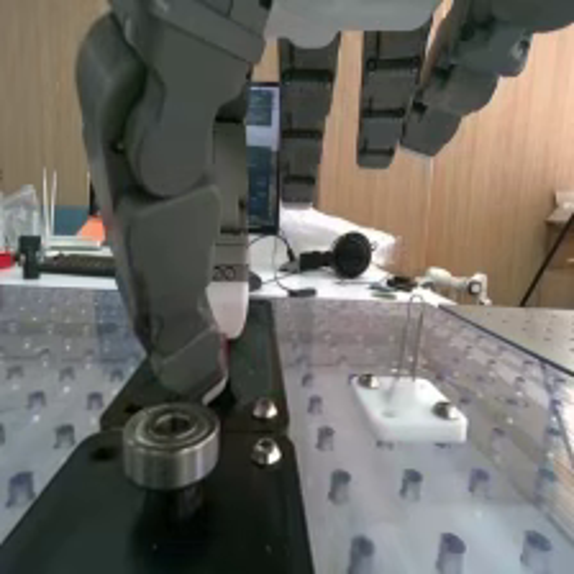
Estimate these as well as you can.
**Question:** What's the depth of the black plate at pixel <88, 513> in this frame?
**Answer:** 0.08 meters.

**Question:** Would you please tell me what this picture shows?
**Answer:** A grey robotic hand reaches down over a work surface with a metal bearing, black plates and a small white block with thin metal pins.

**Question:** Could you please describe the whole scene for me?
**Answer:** A grey robotic hand hangs over a see-through surface dotted with pegs or holes, where a metal bearing sits above a black plate and a white block holds thin upright metal pieces. Behind it is a white table with a keyboard, a screen, cables and other equipment. The wall at the back has a wood-like finish.

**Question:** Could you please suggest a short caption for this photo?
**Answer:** Robot hand above a workbench

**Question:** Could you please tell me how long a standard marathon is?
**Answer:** About 42.2 kilometres

